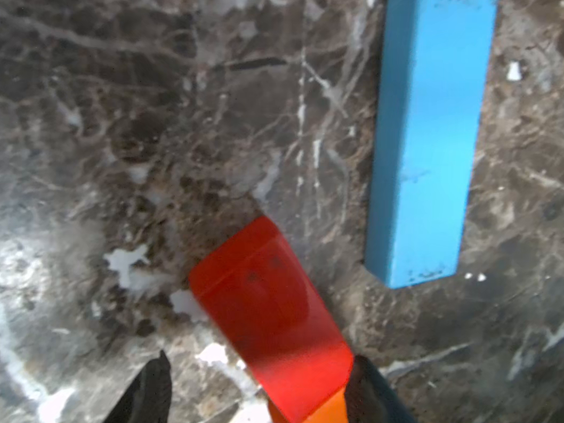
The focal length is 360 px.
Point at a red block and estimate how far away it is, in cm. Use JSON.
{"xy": [251, 286], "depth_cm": 10.1}
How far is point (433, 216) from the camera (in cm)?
11.6
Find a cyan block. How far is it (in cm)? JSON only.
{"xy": [440, 20], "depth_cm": 10.0}
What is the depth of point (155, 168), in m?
0.099
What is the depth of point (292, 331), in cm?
10.9
